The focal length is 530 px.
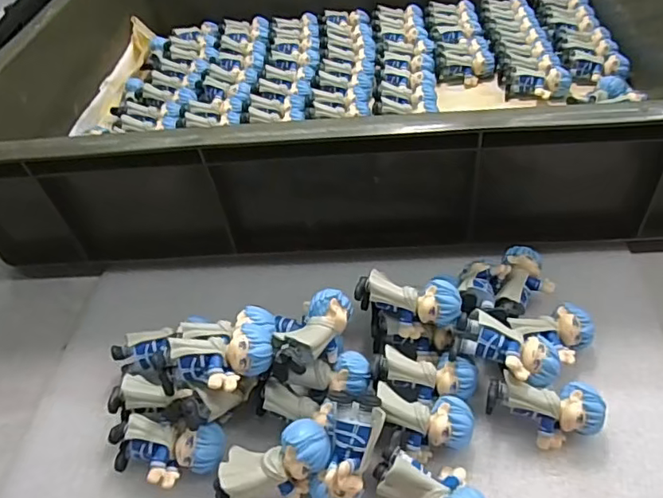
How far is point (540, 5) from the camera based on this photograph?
0.60 meters

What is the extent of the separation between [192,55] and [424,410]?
491 mm

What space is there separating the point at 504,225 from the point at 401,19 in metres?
0.34

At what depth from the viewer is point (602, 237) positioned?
395 millimetres

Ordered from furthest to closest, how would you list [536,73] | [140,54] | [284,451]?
[140,54]
[536,73]
[284,451]

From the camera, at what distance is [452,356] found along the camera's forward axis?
31.6cm

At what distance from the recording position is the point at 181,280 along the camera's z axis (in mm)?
426

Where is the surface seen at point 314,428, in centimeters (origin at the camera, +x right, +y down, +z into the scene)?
(-0.8, 9.4, 29.2)

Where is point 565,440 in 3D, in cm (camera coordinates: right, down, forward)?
(13.3, 10.7, 30.4)

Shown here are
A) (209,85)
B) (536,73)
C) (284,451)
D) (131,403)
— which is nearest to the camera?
(284,451)

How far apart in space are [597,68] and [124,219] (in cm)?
46.4

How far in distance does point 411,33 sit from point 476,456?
46.8cm

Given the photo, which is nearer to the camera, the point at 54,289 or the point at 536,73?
the point at 54,289

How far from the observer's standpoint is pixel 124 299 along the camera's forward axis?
1.370 feet

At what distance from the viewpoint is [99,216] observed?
419 millimetres

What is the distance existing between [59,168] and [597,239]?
390 mm

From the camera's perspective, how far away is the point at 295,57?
587 mm

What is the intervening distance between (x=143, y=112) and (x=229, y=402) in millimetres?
350

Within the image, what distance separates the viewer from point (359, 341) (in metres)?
0.37

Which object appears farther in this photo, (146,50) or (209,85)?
(146,50)

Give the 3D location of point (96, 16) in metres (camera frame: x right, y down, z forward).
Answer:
(-0.257, -0.256, 0.580)

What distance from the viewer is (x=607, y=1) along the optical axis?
0.58 metres

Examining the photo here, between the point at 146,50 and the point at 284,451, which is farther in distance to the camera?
the point at 146,50
